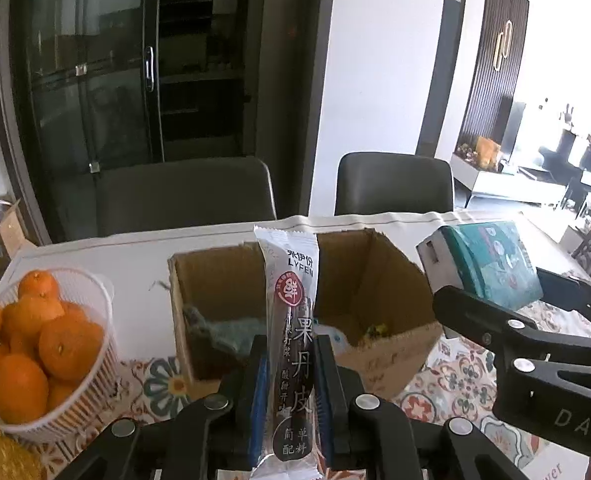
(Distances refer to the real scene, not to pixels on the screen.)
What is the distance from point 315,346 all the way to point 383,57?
148.5 cm

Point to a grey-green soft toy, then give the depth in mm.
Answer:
(224,332), 252 mm

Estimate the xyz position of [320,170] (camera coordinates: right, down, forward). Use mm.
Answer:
(123, -349, 1506)

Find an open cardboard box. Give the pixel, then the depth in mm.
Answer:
(389,277), 335 mm

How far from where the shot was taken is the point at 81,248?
50.0cm

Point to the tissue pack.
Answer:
(489, 267)

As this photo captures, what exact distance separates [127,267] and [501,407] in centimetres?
53.7

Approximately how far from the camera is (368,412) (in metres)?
0.068

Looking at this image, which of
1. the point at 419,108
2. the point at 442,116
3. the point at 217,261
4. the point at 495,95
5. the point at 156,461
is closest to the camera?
the point at 156,461

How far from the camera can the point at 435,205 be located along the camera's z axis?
2.526 feet

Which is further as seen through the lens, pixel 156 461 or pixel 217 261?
pixel 217 261

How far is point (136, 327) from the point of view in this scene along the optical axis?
1.230ft

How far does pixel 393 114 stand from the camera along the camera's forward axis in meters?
1.409

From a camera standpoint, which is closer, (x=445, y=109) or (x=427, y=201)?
(x=427, y=201)

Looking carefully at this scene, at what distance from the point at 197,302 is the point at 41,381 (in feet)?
0.641

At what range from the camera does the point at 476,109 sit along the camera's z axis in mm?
2320

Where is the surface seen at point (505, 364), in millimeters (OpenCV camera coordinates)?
(70, 40, 78)

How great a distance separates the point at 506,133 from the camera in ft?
8.363

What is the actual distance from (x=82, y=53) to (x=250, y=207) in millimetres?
1197

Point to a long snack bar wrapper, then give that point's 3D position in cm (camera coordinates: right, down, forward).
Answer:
(290, 327), at (-0.2, 3.3, 11.2)

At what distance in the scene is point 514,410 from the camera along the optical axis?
0.064 metres
